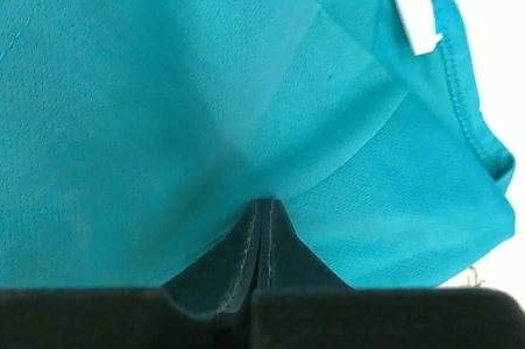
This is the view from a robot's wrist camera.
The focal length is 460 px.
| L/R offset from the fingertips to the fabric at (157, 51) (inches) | left 1.3 |
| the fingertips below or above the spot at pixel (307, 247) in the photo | above |
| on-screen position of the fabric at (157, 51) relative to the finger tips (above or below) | above |
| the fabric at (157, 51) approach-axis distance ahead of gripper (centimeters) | 3.1 |
